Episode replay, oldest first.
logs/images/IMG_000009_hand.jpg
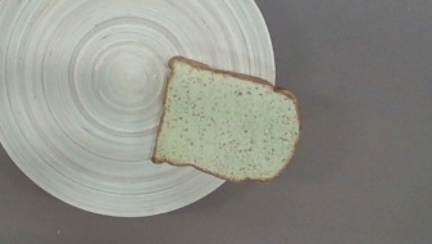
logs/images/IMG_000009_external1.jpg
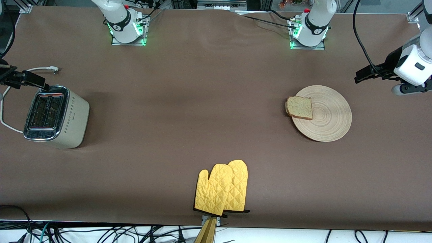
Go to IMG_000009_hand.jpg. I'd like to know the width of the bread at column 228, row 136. 0.139 m.
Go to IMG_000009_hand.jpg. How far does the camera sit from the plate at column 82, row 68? 0.536 m.
